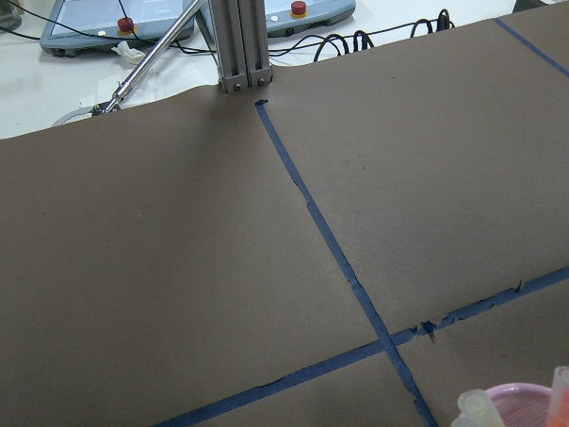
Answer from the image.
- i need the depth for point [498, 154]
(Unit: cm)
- Approximately 48.8 centimetres.
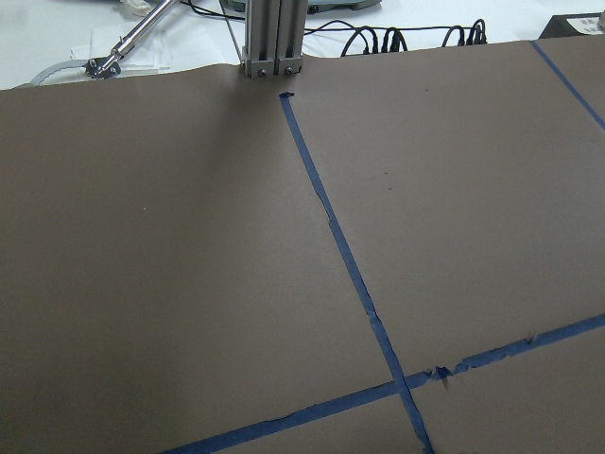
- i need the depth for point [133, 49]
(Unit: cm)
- Approximately 65.6 centimetres.
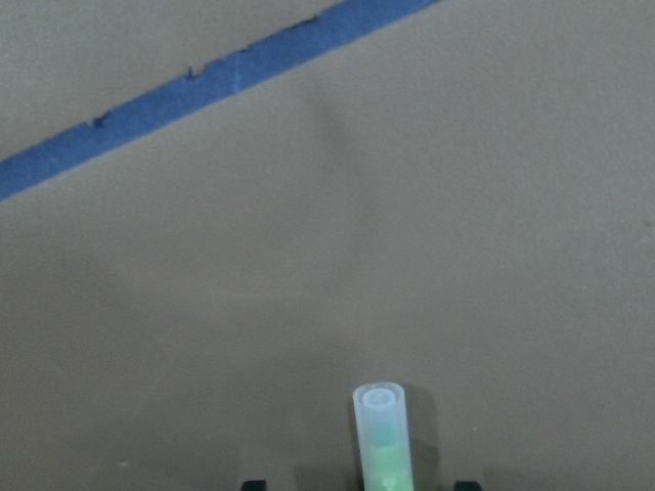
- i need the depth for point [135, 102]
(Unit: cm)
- Approximately 13.1 centimetres.
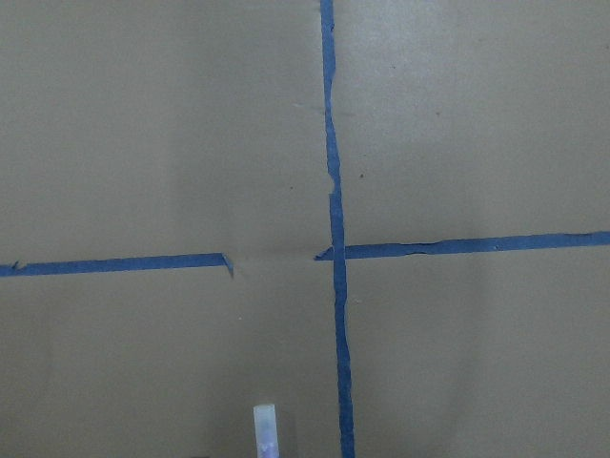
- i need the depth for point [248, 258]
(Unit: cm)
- Approximately 34.2 centimetres.
